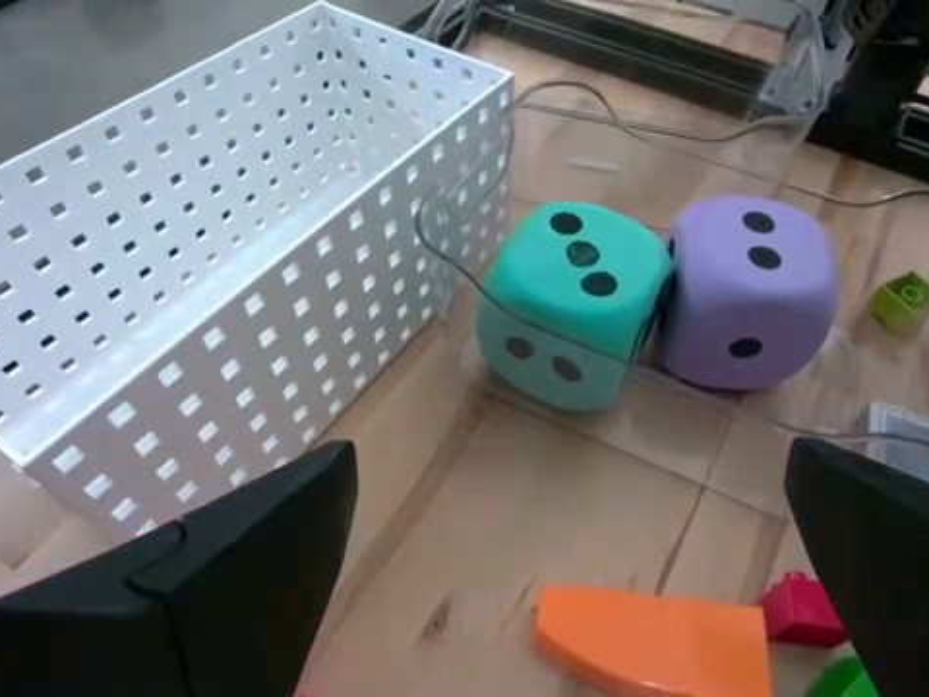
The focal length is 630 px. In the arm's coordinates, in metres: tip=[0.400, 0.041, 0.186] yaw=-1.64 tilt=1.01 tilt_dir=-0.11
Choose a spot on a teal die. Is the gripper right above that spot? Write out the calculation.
Teal die: at (562, 306)
Spot straight below the gripper: (517, 687)
Error right in the picture: about 0.016 m
Error up in the picture: about 0.145 m
Picture right, in the arm's axes = (cos(yaw), sin(yaw)) = (cos(-1.64), sin(-1.64)) = (-0.069, -0.998)
Picture up, in the arm's axes = (-sin(yaw), cos(yaw)) = (0.998, -0.069)
Move = error right * picture right + error up * picture up = 0.016 * (-0.069, -0.998) + 0.145 * (0.998, -0.069) = (0.144, -0.026) m
New position = tip + move = (0.400, 0.041) + (0.144, -0.026) = (0.544, 0.015) m
Distance to move = sqrt(0.144^2 + (-0.026)^2) = 0.146 m
Lined up (within 0.02 m)? 0.146 >= 0.02, so no
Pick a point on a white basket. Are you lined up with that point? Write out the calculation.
White basket: at (186, 252)
Spot straight below the gripper: (517, 687)
Error right in the picture: about -0.201 m
Error up in the picture: about 0.228 m
Picture right, in the arm's axes = (cos(yaw), sin(yaw)) = (cos(-1.64), sin(-1.64)) = (-0.069, -0.998)
Picture up, in the arm's axes = (-sin(yaw), cos(yaw)) = (0.998, -0.069)
Move = error right * picture right + error up * picture up = -0.201 * (-0.069, -0.998) + 0.228 * (0.998, -0.069) = (0.241, 0.185) m
New position = tip + move = (0.400, 0.041) + (0.241, 0.185) = (0.641, 0.226) m
Distance to move = sqrt(0.241^2 + 0.185^2) = 0.304 m
Lined up (within 0.02 m)? 0.304 >= 0.02, so no
